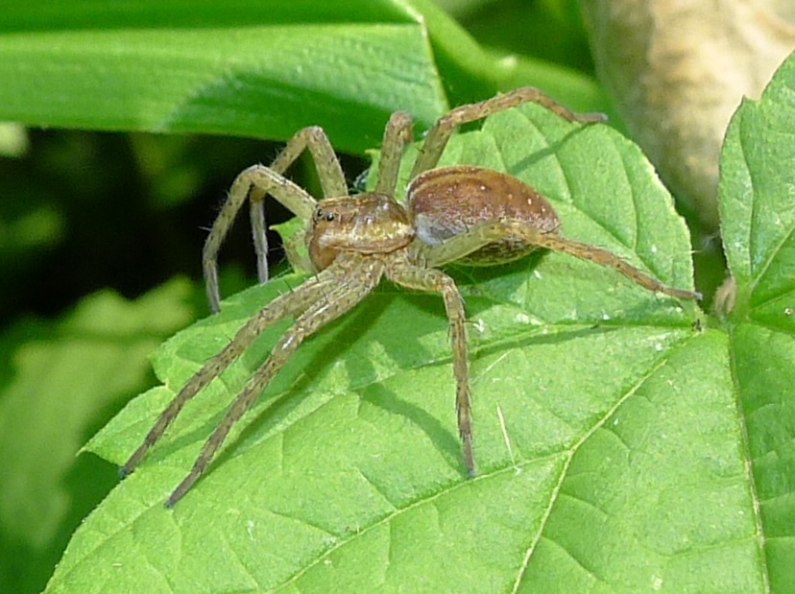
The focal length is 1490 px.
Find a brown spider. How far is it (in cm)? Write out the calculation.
Pixel: (384, 250)
Edges: (120, 471), (600, 116)
Size in the image = √((600 - 120)² + (471 - 116)²) = 597 px
True size ≈ 3.7 cm
Depth = focal length · true size / size in the image = 1490 · 3.7 / 597 = 9.2 cm
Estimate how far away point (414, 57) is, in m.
0.10
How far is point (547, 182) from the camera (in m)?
0.09
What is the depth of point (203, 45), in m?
0.10
